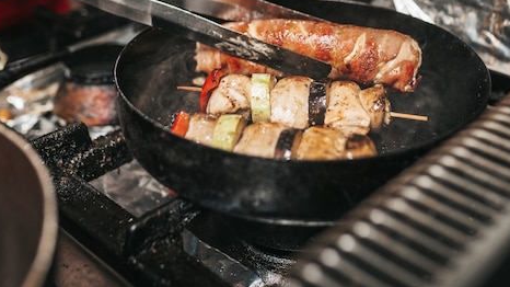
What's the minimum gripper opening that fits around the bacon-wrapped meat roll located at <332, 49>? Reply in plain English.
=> Somewhere near 0.040 meters.
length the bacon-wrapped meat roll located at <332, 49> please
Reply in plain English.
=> Estimated 0.172 meters.
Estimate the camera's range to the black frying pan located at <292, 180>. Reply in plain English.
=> It's about 0.474 meters away.
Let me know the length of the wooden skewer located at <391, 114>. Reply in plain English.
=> 0.180 meters end to end.
